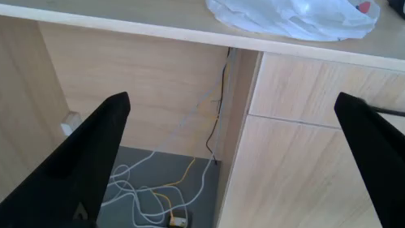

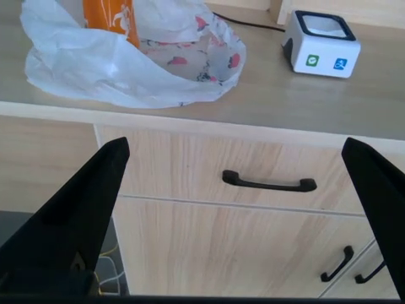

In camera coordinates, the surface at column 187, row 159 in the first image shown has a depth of 133 centimetres.
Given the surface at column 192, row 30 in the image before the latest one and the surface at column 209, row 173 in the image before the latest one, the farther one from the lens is the surface at column 209, row 173 in the image before the latest one.
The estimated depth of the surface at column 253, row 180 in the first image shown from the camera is 62 centimetres.
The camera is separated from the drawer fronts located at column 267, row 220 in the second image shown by 43 centimetres.
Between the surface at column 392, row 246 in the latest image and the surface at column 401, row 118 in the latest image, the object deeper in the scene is the surface at column 401, row 118 in the latest image.
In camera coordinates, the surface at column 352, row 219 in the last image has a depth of 41 centimetres.
